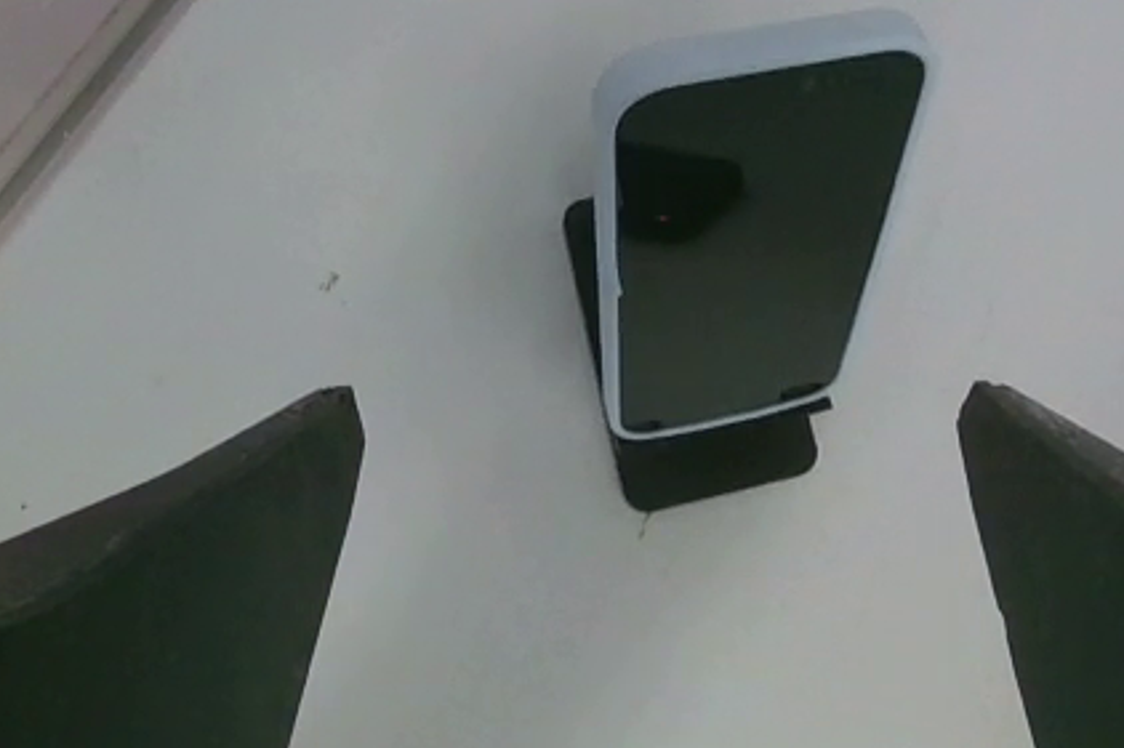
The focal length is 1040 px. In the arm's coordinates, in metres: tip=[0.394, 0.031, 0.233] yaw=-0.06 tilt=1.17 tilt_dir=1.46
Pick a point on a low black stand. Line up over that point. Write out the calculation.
Low black stand: pixel (704, 464)
Where the gripper would land: (594, 497)
Offset right in the picture ~ 0.037 m
Offset up in the picture ~ 0.010 m
Picture right, in the arm's axes = (cos(yaw), sin(yaw)) = (cos(-0.06), sin(-0.06)) = (0.998, -0.060)
Picture up, in the arm's axes = (-sin(yaw), cos(yaw)) = (0.060, 0.998)
Move = offset right * picture right + offset up * picture up = 0.037 * (0.998, -0.060) + 0.010 * (0.060, 0.998) = (0.038, 0.008) m
Target = tip + move = (0.394, 0.031) + (0.038, 0.008) = (0.432, 0.039) m
Length of the move = sqrt(0.038**2 + 0.008**2) = 0.039 m
Lined up already (within 0.02 m)? 0.039 >= 0.02, so no
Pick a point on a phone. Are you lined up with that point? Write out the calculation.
Phone: pixel (752, 145)
Where the gripper would land: (594, 497)
Offset right in the picture ~ 0.027 m
Offset up in the picture ~ 0.064 m
Picture right, in the arm's axes = (cos(yaw), sin(yaw)) = (cos(-0.06), sin(-0.06)) = (0.998, -0.060)
Picture up, in the arm's axes = (-sin(yaw), cos(yaw)) = (0.060, 0.998)
Move = offset right * picture right + offset up * picture up = 0.027 * (0.998, -0.060) + 0.064 * (0.060, 0.998) = (0.031, 0.062) m
Target = tip + move = (0.394, 0.031) + (0.031, 0.062) = (0.425, 0.093) m
Length of the move = sqrt(0.031**2 + 0.062**2) = 0.069 m
Lined up (within 0.02 m)? 0.069 >= 0.02, so no
